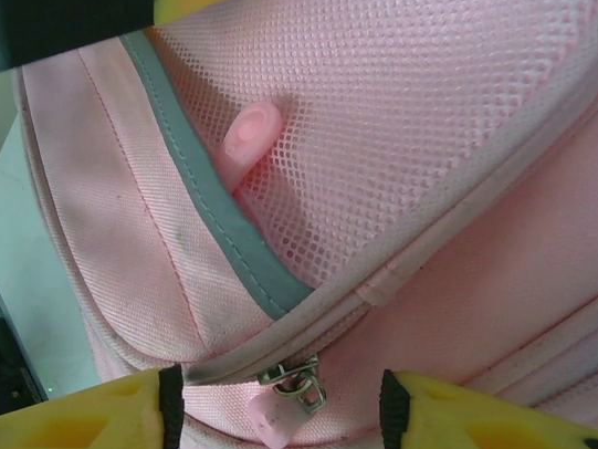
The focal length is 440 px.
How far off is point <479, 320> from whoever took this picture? Approximately 105 millimeters.
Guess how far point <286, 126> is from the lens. Approximately 112 millimeters.
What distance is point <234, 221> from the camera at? Approximately 109 millimeters.
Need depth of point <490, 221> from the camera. Approximately 103 millimeters.
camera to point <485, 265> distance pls Approximately 104 millimeters.
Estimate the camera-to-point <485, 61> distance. Approximately 92 millimeters.
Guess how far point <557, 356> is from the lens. Approximately 98 millimeters.
